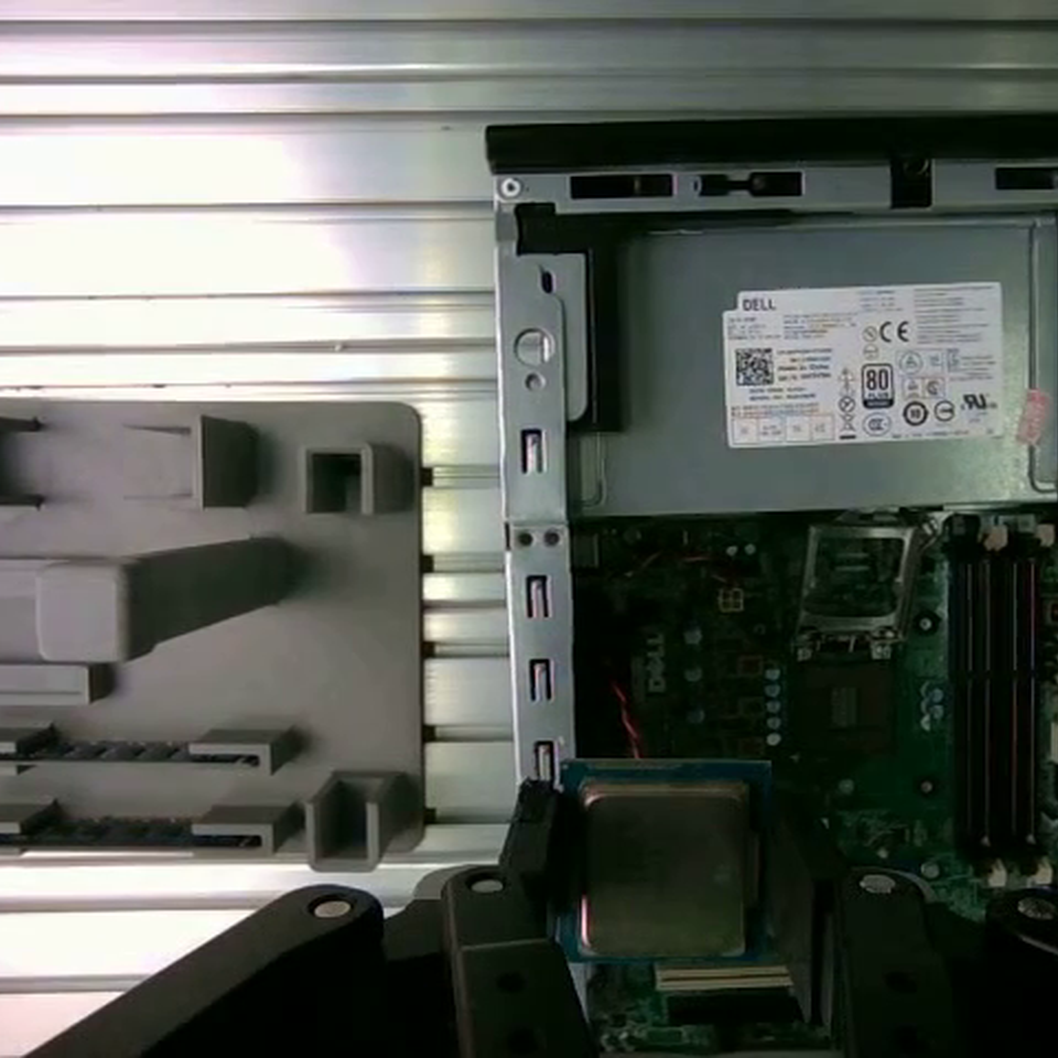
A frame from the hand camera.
I need the length of the grey power supply at column 834, row 364. Measure in metres. Roughly is fine.
0.12

How wide must the gripper open to fit around the grey power supply at column 834, row 364 (metres)? Roughly is fine.
0.08

Of the grey power supply at column 834, row 364 and the empty cpu socket at column 862, row 567, which sits deeper in the scene?
empty cpu socket

